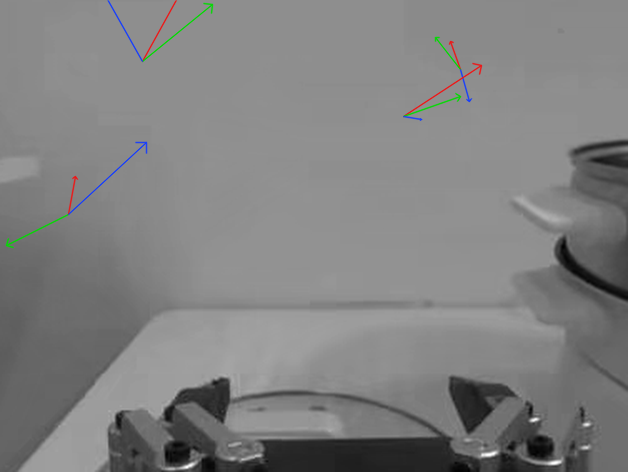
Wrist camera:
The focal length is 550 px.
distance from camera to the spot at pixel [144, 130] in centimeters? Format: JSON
{"result_cm": 67.2}
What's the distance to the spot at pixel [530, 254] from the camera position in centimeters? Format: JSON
{"result_cm": 67.3}
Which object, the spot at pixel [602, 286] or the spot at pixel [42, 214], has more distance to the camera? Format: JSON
{"result": "spot at pixel [42, 214]"}
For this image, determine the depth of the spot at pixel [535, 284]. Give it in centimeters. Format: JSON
{"result_cm": 38.2}
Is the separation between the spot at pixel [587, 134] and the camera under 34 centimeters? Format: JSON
{"result": false}
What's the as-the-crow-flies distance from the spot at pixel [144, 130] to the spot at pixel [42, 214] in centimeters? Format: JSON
{"result_cm": 17.9}
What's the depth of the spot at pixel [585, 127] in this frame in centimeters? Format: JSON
{"result_cm": 63.1}
